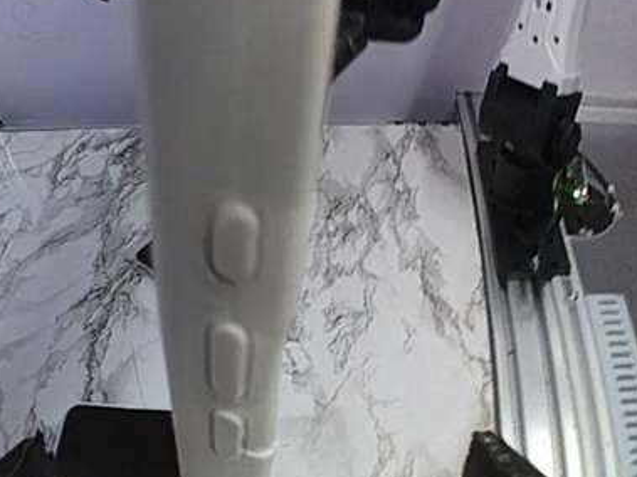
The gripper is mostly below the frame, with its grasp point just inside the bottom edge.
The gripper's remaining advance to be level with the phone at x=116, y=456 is 18.8 cm.
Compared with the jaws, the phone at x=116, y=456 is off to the left.
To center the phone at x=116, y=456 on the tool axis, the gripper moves 9.9 cm to the left and 24.8 cm down.
